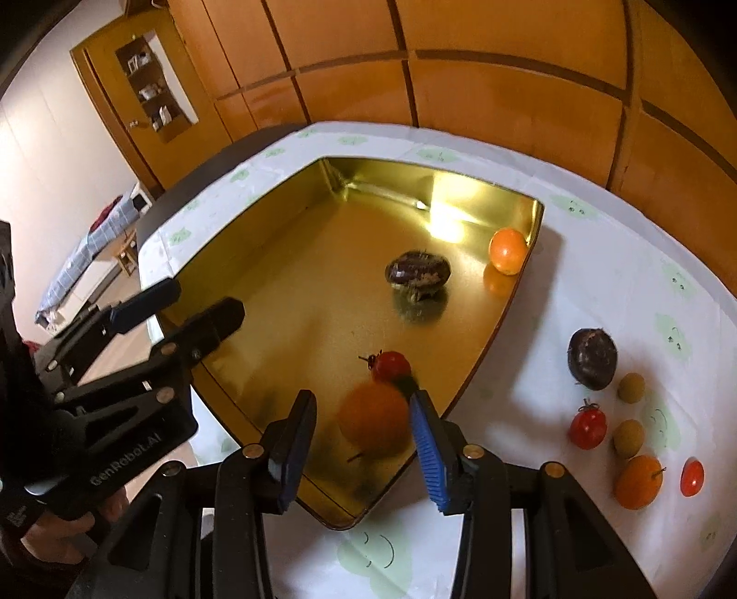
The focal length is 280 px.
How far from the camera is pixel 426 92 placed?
0.38m

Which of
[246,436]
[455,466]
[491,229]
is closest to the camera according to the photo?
[455,466]

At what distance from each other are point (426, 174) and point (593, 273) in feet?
0.64

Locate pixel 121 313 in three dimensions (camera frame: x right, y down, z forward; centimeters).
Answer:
(-14.6, -0.5, 12.6)

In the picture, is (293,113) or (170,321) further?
(293,113)

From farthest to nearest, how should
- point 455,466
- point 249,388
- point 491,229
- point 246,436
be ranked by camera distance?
point 491,229 > point 249,388 > point 246,436 > point 455,466

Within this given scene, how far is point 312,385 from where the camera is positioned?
20.8 centimetres

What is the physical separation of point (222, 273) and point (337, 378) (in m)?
0.19

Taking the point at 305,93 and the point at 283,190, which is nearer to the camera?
the point at 283,190

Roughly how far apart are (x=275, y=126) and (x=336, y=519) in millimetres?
958

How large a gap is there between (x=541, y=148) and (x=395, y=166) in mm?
268

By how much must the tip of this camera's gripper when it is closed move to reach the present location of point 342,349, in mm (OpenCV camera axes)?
(-16, -15, 91)

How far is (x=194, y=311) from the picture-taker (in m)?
0.28

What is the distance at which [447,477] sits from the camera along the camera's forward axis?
7.0 cm

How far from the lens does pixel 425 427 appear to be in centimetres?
9.6

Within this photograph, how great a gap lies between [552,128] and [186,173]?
2.70 metres

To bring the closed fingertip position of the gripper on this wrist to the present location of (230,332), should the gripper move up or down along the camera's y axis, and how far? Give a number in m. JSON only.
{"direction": "up", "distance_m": 0.031}

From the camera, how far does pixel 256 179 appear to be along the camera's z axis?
458mm

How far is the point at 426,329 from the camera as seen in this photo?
0.21 metres

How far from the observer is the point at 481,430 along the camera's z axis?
16.4cm

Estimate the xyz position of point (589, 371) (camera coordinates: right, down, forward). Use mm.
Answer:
(157, 34, 147)

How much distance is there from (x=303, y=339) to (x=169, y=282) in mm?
118

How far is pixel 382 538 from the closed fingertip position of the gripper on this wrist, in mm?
99

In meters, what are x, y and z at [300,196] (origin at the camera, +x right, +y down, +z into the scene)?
(-0.079, -0.158, 0.329)

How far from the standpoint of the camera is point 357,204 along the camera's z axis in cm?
31.9

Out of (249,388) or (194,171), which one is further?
(194,171)

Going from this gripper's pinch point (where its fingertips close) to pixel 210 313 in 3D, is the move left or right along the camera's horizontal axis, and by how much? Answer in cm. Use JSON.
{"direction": "left", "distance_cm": 7.3}
